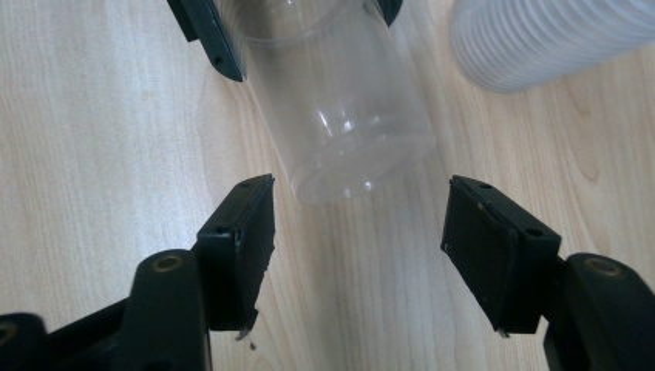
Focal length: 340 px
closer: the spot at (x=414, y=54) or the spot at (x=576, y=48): The spot at (x=576, y=48)
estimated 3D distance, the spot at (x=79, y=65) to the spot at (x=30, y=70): 2.3 centimetres
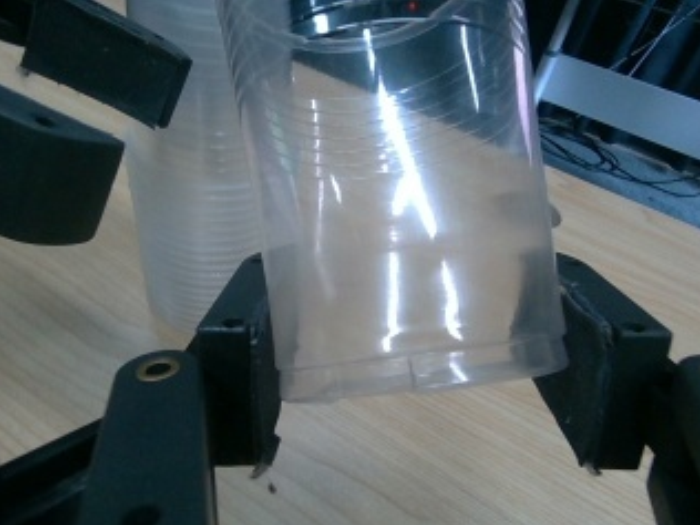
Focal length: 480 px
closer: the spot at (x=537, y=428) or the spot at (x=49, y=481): The spot at (x=49, y=481)
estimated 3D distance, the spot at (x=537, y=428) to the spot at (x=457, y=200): 19.4 centimetres
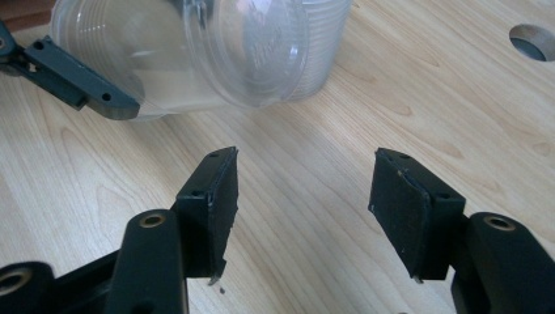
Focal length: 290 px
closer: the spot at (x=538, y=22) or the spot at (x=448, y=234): The spot at (x=448, y=234)
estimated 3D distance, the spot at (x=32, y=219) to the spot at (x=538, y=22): 47.3 centimetres
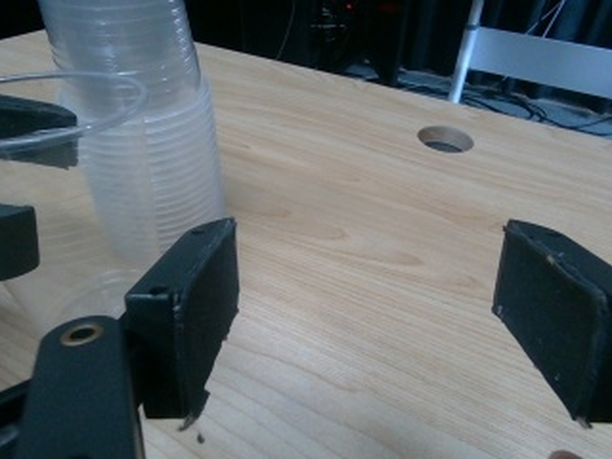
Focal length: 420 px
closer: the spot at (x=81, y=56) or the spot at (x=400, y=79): The spot at (x=81, y=56)
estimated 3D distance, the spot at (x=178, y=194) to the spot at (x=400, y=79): 202.4 centimetres
